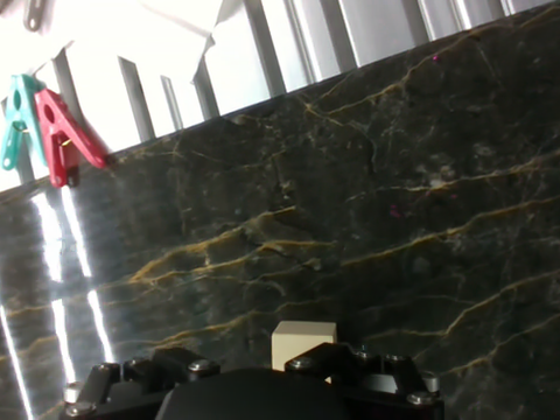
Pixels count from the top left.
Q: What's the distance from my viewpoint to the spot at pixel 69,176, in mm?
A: 306 millimeters
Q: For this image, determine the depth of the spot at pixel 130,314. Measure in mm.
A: 301 millimeters
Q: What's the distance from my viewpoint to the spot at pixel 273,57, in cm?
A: 29.0 centimeters
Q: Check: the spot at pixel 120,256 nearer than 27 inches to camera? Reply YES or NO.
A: YES
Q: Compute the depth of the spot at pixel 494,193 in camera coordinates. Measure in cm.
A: 27.1 centimeters
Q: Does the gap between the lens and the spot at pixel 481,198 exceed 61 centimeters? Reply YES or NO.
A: NO
